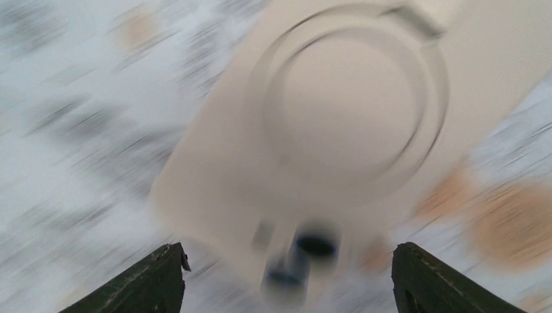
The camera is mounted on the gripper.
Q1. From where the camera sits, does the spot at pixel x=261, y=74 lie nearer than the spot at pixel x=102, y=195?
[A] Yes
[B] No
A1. A

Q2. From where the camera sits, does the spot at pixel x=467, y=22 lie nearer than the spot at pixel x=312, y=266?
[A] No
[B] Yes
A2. B

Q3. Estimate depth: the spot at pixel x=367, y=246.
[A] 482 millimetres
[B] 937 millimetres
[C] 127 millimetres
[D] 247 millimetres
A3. C

